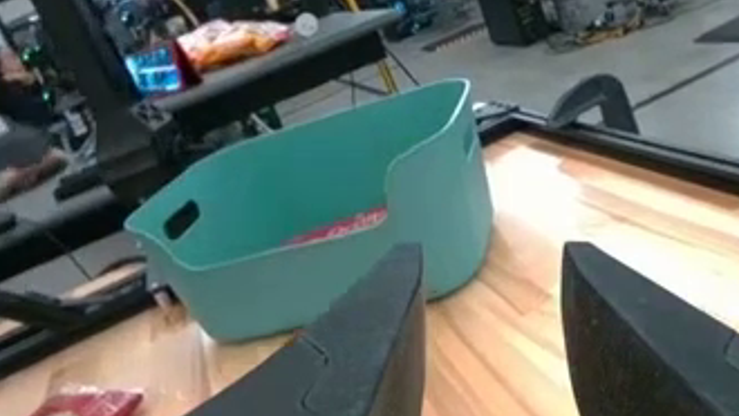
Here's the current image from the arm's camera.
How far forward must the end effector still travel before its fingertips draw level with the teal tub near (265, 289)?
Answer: 13.1 in
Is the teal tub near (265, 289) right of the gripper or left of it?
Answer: left
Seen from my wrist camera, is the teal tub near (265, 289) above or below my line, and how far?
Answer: down by 8.4 in
